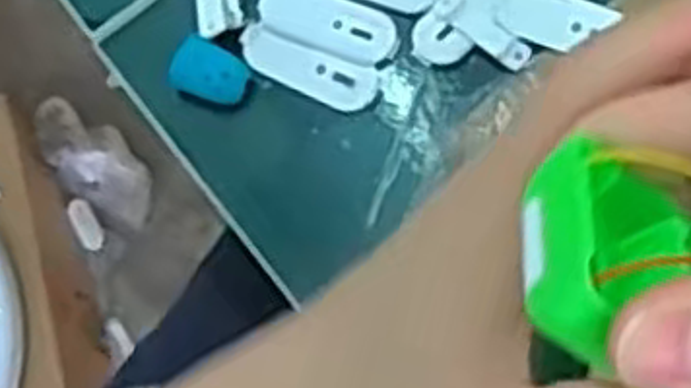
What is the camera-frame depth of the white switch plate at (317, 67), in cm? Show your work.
Edge pixels: (240, 45), (376, 99)
Physical size parallel to the image plane ≈ 4.9 cm
Apparent size = √((376 - 240)² + (99 - 45)²) = 146 px
Focal length ≈ 1330 px
Distance = focal length × physical size / apparent size = 1330 × 4.9 / 146 = 44.6 cm
